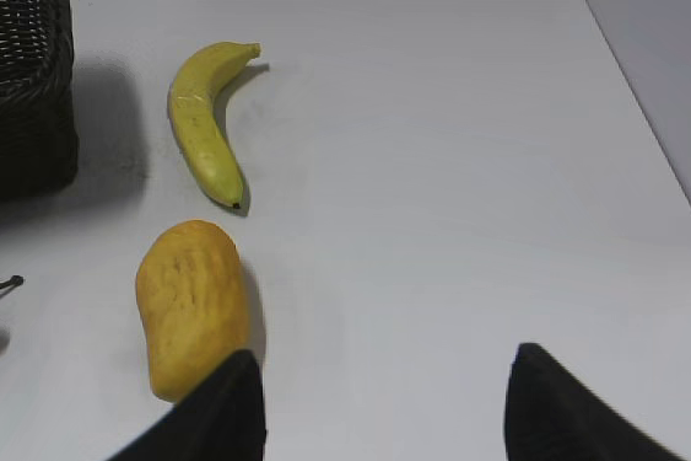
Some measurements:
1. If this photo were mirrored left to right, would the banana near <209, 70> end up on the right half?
Yes.
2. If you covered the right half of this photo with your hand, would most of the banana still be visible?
Yes.
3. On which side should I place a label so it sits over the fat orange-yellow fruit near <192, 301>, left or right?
Left.
